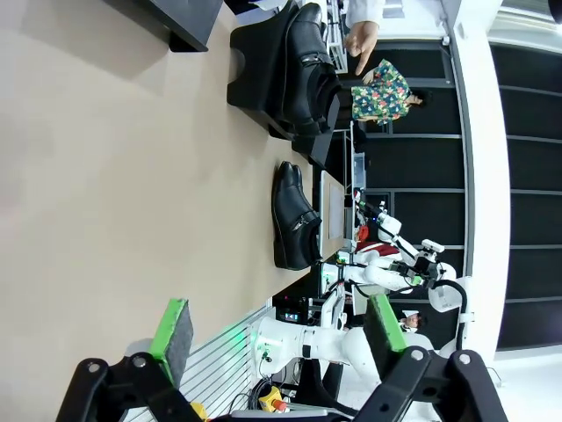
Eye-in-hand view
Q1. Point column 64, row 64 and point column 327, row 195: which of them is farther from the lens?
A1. Point column 327, row 195, I'd say.

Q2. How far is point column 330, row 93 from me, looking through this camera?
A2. About 23.1 inches from the camera.

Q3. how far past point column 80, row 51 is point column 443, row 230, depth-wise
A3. Approximately 165.2 inches.

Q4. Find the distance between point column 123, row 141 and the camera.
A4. Somewhere near 12.1 inches.

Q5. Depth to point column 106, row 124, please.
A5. Close to 11.0 inches.

